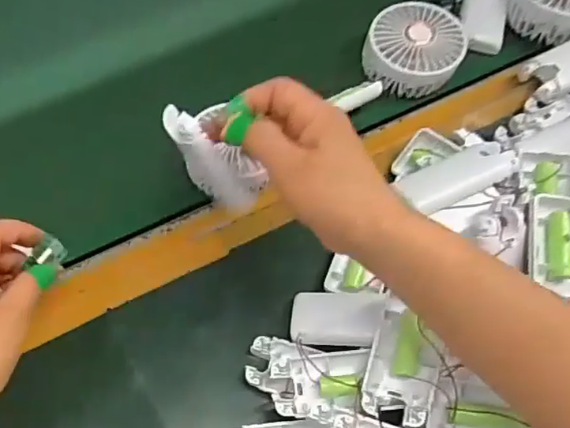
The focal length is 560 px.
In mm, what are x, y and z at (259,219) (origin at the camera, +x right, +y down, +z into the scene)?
(-27, 7, 506)

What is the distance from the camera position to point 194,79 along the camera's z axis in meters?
0.572

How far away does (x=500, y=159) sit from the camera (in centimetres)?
49.2

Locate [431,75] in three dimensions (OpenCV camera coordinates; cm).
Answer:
(12.1, -11.8, 57.8)

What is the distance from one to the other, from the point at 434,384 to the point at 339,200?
15.0 cm

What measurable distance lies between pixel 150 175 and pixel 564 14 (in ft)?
1.339

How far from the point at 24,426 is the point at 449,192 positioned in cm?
37.7

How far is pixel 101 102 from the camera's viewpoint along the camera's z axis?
543mm

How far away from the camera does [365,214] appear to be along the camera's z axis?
0.342 m

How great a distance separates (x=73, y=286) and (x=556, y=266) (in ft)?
1.175

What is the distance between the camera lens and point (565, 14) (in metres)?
0.626

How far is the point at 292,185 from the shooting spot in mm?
357

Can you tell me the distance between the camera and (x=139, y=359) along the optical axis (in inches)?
16.59

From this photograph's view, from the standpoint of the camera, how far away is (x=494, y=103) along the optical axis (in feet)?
1.950

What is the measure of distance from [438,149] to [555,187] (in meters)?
0.092

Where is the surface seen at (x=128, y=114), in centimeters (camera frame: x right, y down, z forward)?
(-15.4, -9.3, 54.4)

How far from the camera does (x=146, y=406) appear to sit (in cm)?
40.8
